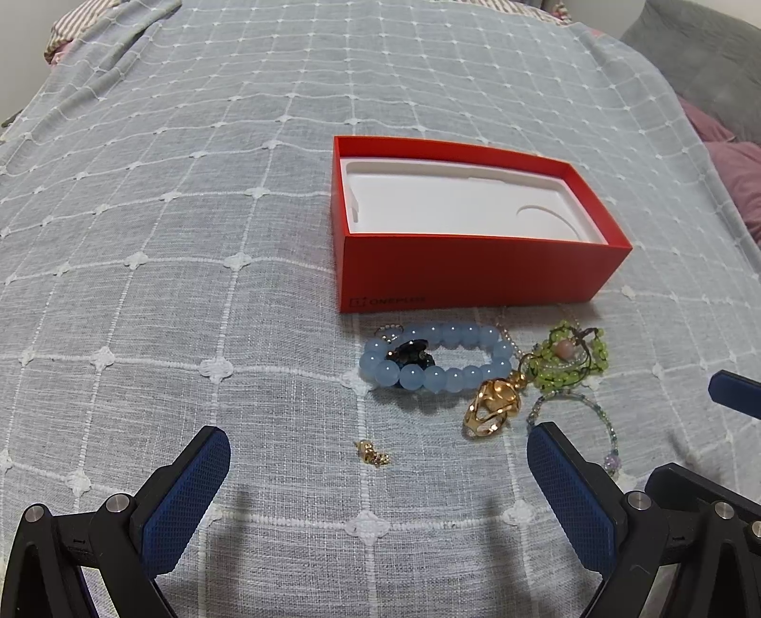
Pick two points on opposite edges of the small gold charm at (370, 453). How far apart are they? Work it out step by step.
True size ≈ 1.6 cm
Endpoints: (355, 443), (385, 464)
Apparent size = sqrt((385 - 355)^2 + (464 - 443)^2) = 37 px
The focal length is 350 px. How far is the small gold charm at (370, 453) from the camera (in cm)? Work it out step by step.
Depth = focal length * true size / apparent size = 350 * 1.6 / 37 = 15.1 cm
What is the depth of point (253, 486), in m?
0.130
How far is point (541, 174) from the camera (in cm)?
22.6
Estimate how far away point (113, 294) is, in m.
0.170
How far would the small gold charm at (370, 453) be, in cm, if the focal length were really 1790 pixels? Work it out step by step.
Depth = focal length * true size / apparent size = 1790 * 1.6 / 37 = 77.4 cm
